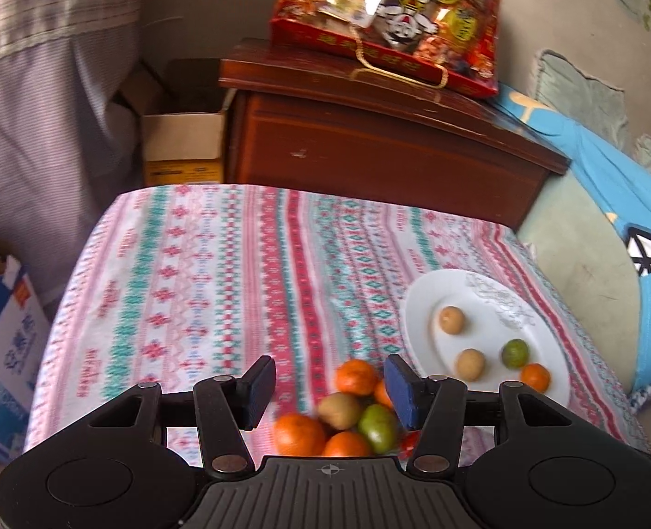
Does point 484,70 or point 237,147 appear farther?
point 484,70

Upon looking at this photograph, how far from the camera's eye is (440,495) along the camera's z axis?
0.05 metres

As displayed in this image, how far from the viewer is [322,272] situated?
13.32 inches

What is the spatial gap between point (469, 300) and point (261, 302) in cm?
22.4

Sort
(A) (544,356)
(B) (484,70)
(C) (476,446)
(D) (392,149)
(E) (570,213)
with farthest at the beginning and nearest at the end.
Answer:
(B) (484,70), (E) (570,213), (D) (392,149), (A) (544,356), (C) (476,446)

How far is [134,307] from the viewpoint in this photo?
253mm

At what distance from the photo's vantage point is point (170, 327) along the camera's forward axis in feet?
0.82

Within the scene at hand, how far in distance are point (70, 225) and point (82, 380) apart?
315mm

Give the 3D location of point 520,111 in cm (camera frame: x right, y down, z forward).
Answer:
(35.8, -28.9, 52.2)

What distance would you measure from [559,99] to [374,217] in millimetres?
551

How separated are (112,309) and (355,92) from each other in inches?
12.08

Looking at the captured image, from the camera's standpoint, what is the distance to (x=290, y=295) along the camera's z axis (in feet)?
1.00

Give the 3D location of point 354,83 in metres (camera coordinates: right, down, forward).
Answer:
(0.029, -0.185, 0.317)

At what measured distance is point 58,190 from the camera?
0.36 m

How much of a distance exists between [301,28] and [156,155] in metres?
0.30

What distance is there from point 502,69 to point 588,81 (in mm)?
268

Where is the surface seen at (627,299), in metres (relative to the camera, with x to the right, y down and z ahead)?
(0.390, 0.040, 0.318)

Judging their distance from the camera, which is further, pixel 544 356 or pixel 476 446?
pixel 544 356

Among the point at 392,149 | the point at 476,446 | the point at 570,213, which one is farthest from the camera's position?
the point at 570,213

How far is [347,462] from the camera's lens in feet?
0.20

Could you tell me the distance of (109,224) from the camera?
313 millimetres

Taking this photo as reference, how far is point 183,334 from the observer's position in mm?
248

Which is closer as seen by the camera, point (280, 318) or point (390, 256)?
point (280, 318)
